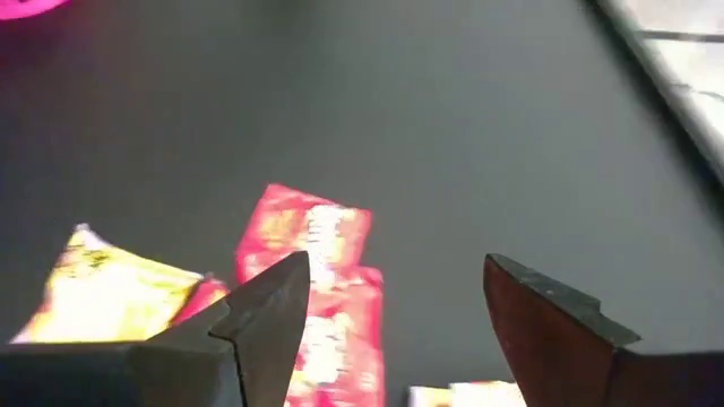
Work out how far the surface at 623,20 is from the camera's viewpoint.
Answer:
41.5 centimeters.
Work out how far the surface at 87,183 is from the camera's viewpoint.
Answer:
24.0 centimeters.
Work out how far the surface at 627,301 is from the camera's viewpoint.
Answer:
26.8 centimeters.
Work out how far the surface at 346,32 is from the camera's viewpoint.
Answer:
35.5 centimeters.
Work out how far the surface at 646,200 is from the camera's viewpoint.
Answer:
31.8 centimeters.
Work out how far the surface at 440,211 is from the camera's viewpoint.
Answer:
27.8 centimeters.
